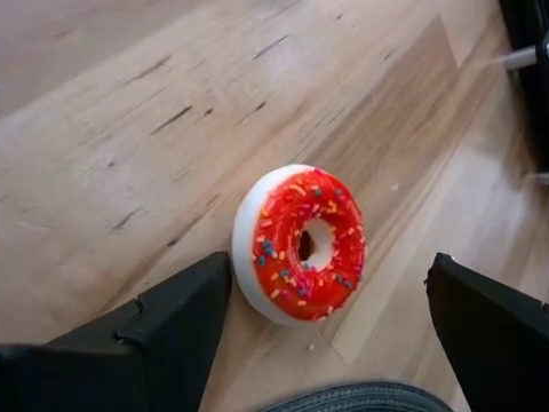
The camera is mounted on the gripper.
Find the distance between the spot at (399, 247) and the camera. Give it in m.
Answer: 0.166 m
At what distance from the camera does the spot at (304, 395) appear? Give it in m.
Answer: 0.127 m
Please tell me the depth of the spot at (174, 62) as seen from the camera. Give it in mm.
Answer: 103 mm
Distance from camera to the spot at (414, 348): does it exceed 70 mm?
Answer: yes
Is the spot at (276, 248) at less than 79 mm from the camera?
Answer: no
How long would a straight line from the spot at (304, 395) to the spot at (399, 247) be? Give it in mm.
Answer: 77 mm
